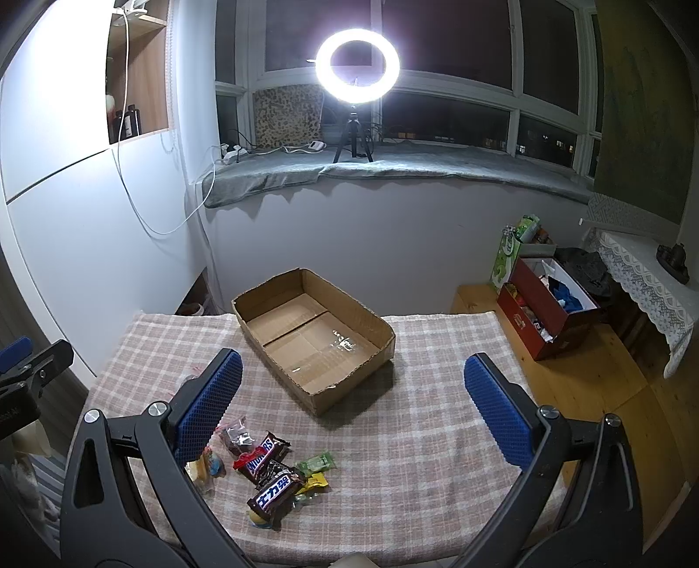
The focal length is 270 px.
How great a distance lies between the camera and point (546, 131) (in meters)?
1.278

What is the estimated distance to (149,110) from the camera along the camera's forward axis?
56.4cm

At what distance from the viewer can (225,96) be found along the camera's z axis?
1025mm

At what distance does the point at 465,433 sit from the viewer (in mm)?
306

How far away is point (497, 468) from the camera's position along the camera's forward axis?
25.1 cm

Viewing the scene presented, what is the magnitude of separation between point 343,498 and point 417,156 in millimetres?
1054

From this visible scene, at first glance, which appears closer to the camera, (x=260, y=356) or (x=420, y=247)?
(x=260, y=356)

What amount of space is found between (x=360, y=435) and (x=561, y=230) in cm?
110.7

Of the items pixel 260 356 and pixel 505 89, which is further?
pixel 505 89

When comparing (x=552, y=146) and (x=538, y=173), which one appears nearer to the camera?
(x=538, y=173)

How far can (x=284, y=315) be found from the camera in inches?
20.15

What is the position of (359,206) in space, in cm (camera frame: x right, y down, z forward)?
(2.6, -21.8, 82.3)

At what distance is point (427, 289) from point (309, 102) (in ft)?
3.624

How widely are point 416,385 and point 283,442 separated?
217 mm

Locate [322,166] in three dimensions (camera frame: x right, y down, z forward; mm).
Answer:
(-84, -327, 756)

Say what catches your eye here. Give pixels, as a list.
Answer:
- ring light [357, 66]

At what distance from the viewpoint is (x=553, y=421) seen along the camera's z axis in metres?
0.057

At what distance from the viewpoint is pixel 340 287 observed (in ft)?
3.245
